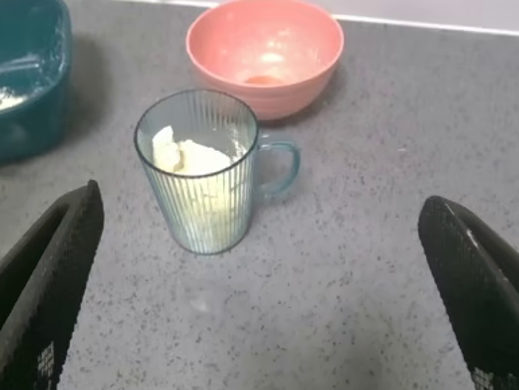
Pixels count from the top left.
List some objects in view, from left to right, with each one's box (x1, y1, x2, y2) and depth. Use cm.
1. clear glass mug: [134, 90, 300, 254]; 31.3 cm
2. white powder: [153, 126, 246, 253]; 30.9 cm

